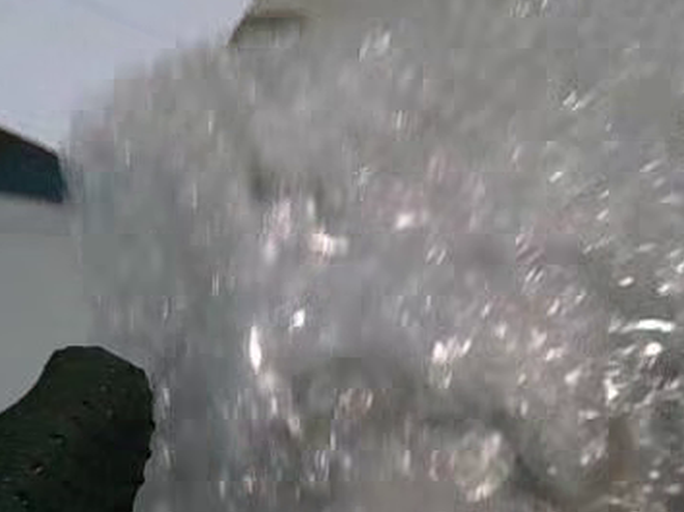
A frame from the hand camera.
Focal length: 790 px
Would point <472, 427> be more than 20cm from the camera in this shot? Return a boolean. False
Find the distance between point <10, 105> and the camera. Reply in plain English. The distance from the camera to point <10, 105> is 16.5cm.
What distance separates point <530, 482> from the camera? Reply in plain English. Point <530, 482> is at a depth of 7.8cm.
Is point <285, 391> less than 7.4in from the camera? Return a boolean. True
